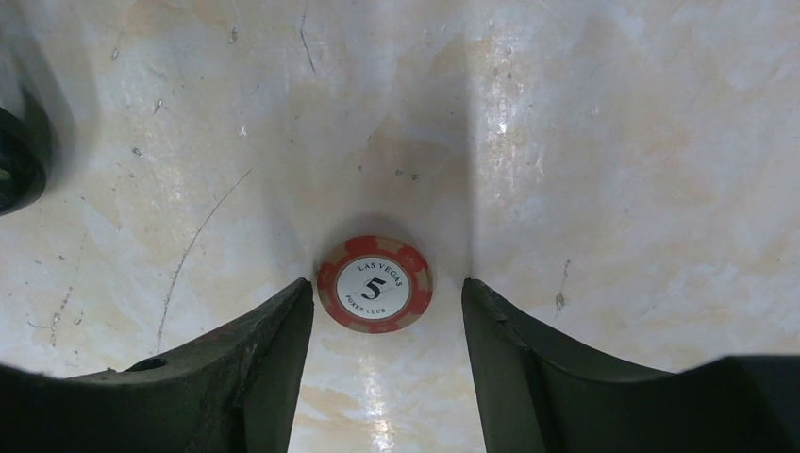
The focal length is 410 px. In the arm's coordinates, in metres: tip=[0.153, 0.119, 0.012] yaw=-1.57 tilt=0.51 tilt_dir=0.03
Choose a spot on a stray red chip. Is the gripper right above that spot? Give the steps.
Stray red chip: at (374, 278)
Where the gripper would land: (389, 285)
Gap right in the image ≈ -0.005 m
Gap up in the image ≈ 0.004 m
Image right, in the arm's axes = (cos(yaw), sin(yaw)) = (cos(-1.57), sin(-1.57)) = (0.001, -1.000)
Image up, in the arm's axes = (-sin(yaw), cos(yaw)) = (1.000, 0.001)
Move = gap right × image right + gap up × image up = -0.005 × (0.001, -1.000) + 0.004 × (1.000, 0.001) = (0.004, 0.005) m
Target = tip + move = (0.153, 0.119) + (0.004, 0.005) = (0.157, 0.124) m
Distance to move = √(0.004² + 0.005²) = 0.006 m
Lined up (within 0.02 m)? 0.006 < 0.02, so yes
